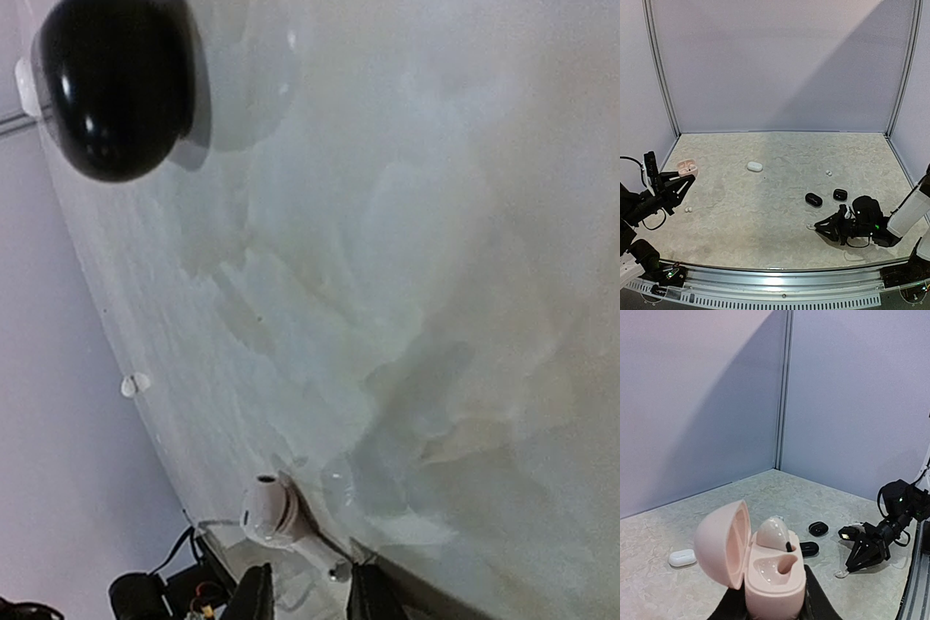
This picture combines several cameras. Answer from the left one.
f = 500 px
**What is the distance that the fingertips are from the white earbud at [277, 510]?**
About 2.3 cm

